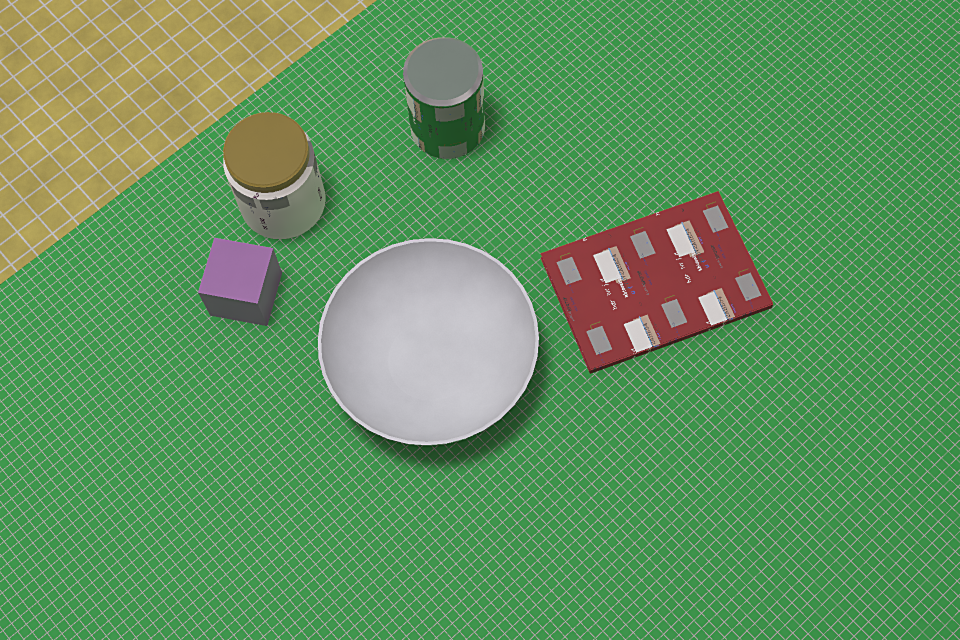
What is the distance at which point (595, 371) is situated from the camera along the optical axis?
131.9 cm

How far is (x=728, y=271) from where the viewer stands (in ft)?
4.408

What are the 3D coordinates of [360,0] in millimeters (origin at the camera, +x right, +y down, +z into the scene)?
(-191, -512, 2286)

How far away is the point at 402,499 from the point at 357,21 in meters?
0.507

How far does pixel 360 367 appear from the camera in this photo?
51.71 inches

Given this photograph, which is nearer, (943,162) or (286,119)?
(286,119)

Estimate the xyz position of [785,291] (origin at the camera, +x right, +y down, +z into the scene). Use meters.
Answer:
(0.288, -0.027, 1.346)

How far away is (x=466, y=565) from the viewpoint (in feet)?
4.123

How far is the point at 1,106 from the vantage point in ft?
7.311

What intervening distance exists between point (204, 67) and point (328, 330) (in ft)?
3.538

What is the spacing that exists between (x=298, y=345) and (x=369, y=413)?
0.107 meters

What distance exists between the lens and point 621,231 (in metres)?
1.361

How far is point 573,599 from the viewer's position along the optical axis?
1244mm

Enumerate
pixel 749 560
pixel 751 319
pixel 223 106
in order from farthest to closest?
pixel 223 106 > pixel 751 319 > pixel 749 560

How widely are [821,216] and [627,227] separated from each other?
189mm

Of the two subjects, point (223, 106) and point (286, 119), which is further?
point (223, 106)

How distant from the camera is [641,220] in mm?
1365

